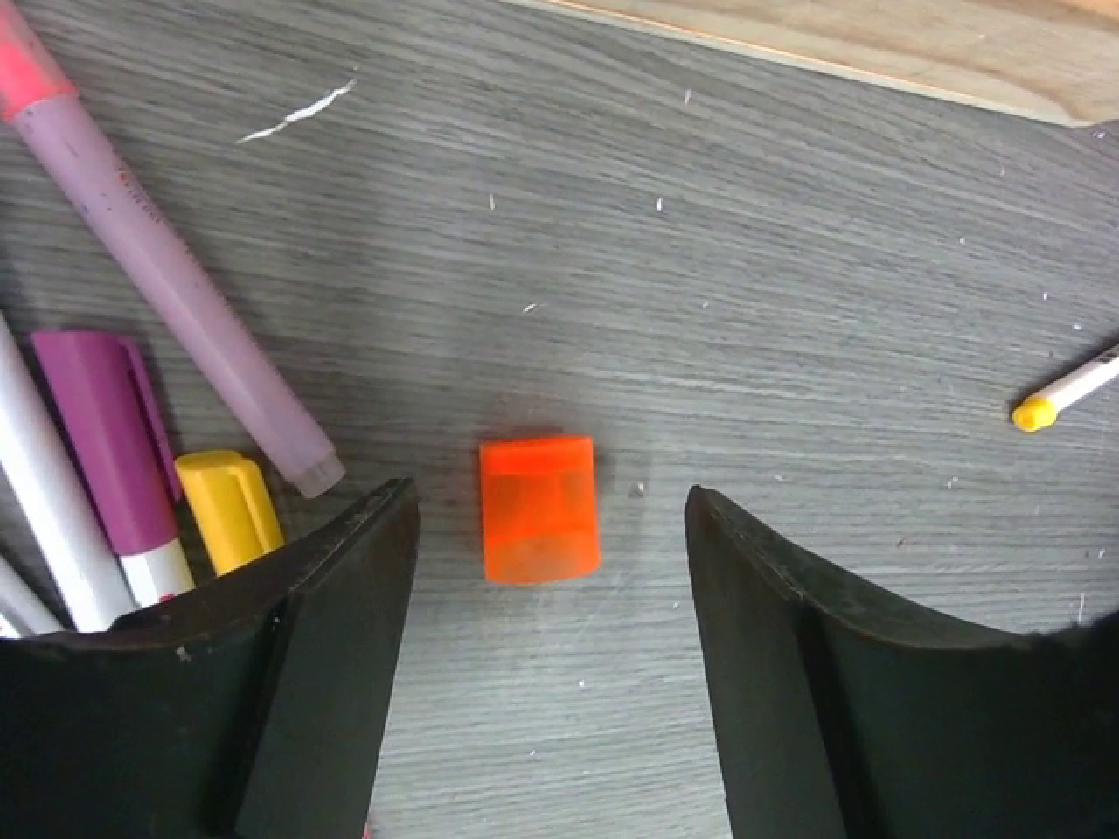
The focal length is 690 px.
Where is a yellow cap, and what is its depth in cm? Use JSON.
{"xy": [222, 485], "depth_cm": 12.8}
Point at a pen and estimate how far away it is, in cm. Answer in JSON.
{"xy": [41, 104], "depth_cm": 11.1}
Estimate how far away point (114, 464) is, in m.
0.12
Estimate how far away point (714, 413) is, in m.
0.18
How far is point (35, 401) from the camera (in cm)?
11.8
